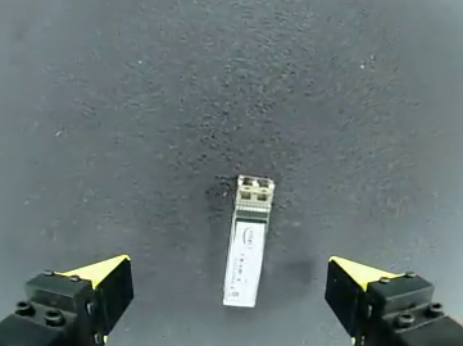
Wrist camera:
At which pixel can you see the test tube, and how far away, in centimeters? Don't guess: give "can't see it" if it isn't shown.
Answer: can't see it
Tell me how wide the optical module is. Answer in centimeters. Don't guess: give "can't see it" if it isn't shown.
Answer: My estimate is 1.3 cm.
